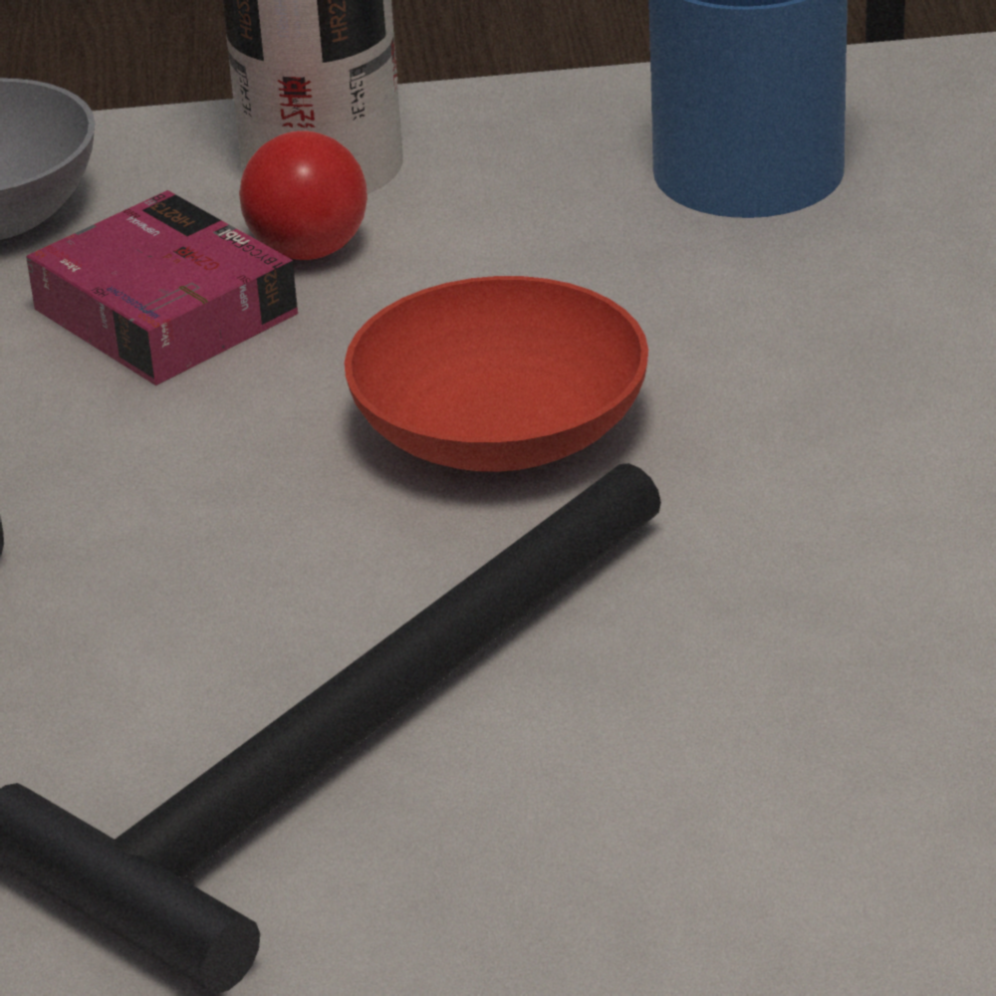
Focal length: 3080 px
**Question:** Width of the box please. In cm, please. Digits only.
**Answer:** 9

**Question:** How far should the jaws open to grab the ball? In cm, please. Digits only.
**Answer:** 6

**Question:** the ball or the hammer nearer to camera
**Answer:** hammer

